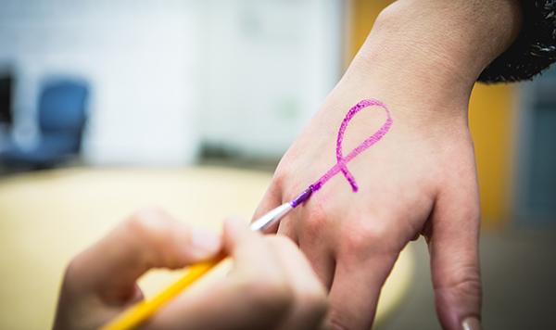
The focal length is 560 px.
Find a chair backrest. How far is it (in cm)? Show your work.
Location: (63, 107)
Edge pixels: (56, 133), (70, 81)
Size in pixels = √((70 - 56)² + (133 - 81)²) = 54 px
Real size ≈ 38.0 cm
Depth = focal length × real size / size in pixels = 560 × 38.0 / 54 = 394.1 cm
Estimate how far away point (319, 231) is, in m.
0.764
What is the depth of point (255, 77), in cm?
543.3
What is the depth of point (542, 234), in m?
3.807
